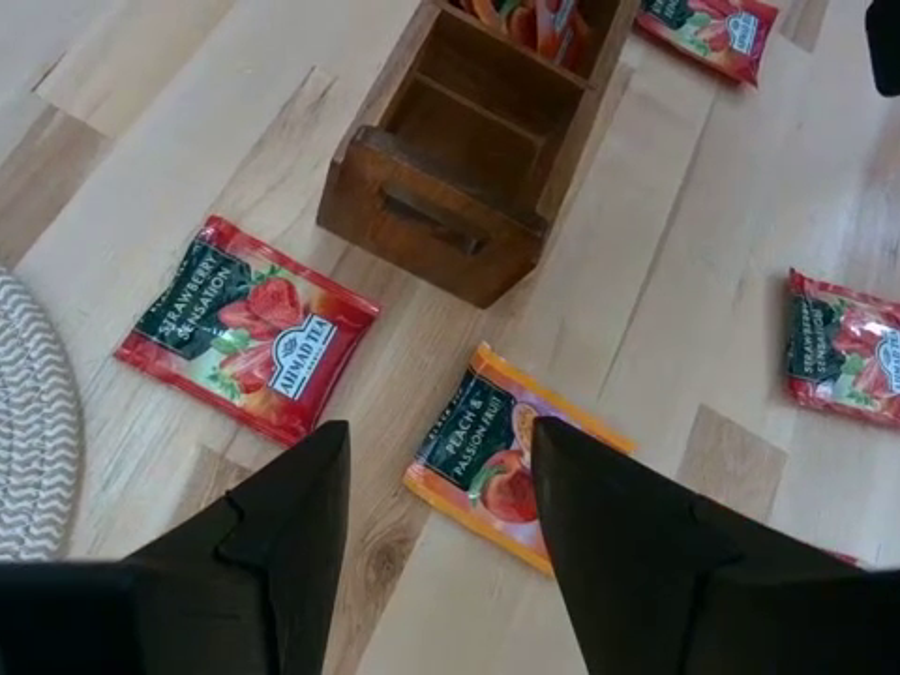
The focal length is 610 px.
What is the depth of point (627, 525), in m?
0.072
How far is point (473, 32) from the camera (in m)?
0.231
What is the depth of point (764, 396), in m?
0.271
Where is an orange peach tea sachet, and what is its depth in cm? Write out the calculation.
Position in the image: (467, 475)
Edges: (469, 528), (557, 395)
Apparent size = sqrt((557 - 469)**2 + (528 - 395)**2) = 159 px
Actual size ~ 6.4 cm
Depth = focal length * actual size / apparent size = 610 * 6.4 / 159 = 24.6 cm
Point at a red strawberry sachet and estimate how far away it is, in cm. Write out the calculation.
Position in the image: (246, 336)
Edges: (169, 288), (334, 381)
Apparent size = sqrt((334 - 169)**2 + (381 - 288)**2) = 189 px
Actual size ~ 7.0 cm
Depth = focal length * actual size / apparent size = 610 * 7.0 / 189 = 22.6 cm
